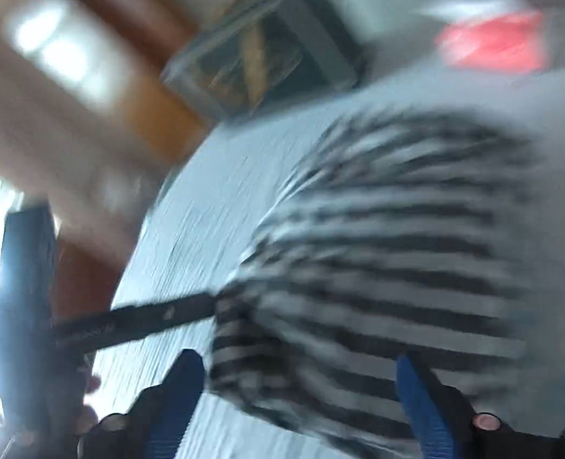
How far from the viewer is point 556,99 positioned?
228 millimetres

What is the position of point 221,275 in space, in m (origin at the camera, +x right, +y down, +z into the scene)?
(-0.072, 0.054, 0.392)

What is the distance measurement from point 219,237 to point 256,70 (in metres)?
0.248

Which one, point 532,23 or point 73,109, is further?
point 73,109

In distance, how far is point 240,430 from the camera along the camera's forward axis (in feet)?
0.836

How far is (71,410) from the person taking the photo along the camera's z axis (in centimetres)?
15.2

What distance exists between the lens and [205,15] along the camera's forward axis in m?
0.695

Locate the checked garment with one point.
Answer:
(379,264)

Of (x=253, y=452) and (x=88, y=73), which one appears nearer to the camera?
(x=253, y=452)

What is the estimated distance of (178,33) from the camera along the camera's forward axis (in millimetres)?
657

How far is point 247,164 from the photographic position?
1.653ft

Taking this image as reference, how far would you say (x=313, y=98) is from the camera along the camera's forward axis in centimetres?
47.3

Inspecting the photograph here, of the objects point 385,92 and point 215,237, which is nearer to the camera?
point 385,92

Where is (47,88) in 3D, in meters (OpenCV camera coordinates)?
(-1.032, -0.641, 1.111)

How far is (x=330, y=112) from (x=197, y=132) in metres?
0.635

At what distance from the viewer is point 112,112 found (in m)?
0.938

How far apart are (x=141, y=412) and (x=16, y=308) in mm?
127

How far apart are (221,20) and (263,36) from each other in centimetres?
8.2
